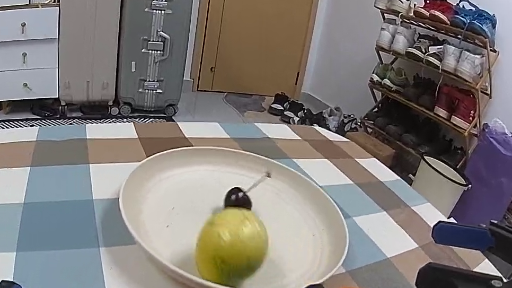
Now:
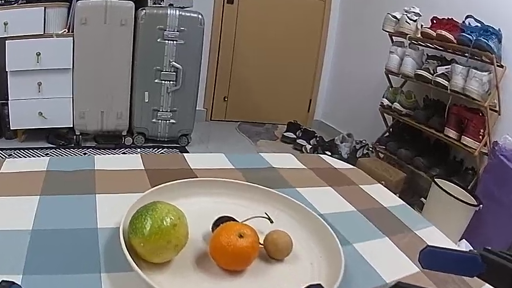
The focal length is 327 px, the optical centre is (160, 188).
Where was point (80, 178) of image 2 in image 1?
[71, 148]
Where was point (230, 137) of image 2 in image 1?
[217, 108]
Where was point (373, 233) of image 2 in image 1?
[372, 207]
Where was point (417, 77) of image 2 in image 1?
[409, 55]
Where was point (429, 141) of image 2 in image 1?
[418, 119]
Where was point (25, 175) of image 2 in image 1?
[14, 146]
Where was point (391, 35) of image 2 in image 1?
[383, 12]
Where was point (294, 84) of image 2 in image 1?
[282, 56]
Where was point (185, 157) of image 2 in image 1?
[179, 126]
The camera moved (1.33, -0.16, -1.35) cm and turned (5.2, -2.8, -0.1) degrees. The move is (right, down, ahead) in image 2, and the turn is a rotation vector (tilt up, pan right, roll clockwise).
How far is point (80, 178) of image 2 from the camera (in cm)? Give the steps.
Same point in image 1: (71, 148)
Lens distortion: small
With the camera's turn undone = (71, 148) rotated by (-5.2, 2.8, 0.1) degrees = (89, 178)
Disparity in x = 89 - 80 = 9 px, too small to triangulate
Estimated depth ≈ 39.9 cm
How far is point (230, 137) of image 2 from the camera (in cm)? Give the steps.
Same point in image 1: (217, 108)
Lens distortion: small
With the camera's turn undone = (217, 108) rotated by (-5.2, 2.8, 0.1) degrees = (233, 138)
Disparity in x = 233 - 230 = 3 px, too small to triangulate
Estimated depth ≈ 201.8 cm
